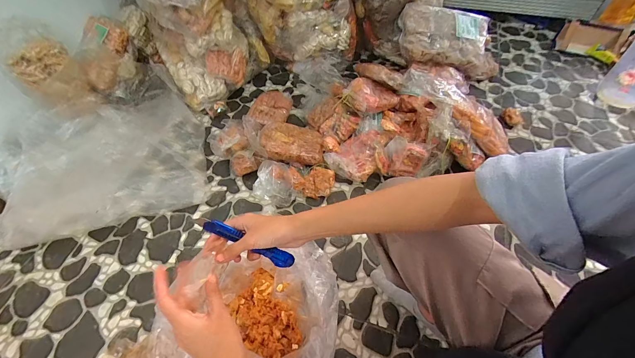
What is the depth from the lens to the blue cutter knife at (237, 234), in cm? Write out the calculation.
Edges: (199, 218), (292, 264)
Physical size across the view ~ 14.6 cm
Size in pixels = sqrt((292 - 199)**2 + (264 - 218)**2) = 104 px
Focal length ~ 280 px
Depth = focal length * physical size / size in pixels = 280 * 14.6 / 104 = 39.3 cm
